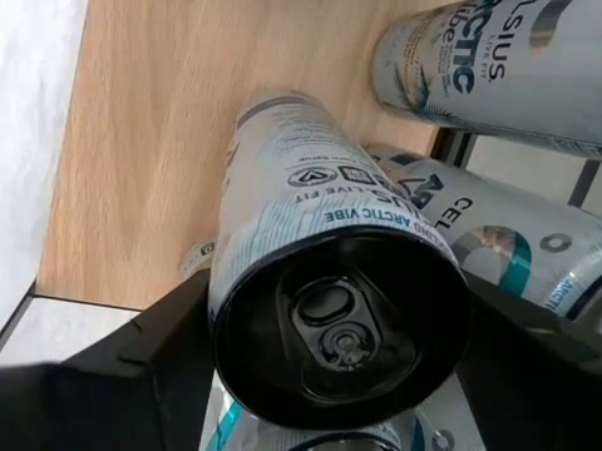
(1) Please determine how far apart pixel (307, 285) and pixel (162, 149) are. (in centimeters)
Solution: 15.6
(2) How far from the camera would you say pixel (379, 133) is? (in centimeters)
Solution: 24.6
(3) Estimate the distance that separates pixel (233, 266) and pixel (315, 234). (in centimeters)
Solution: 1.9
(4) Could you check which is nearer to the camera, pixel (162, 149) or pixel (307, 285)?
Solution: pixel (307, 285)
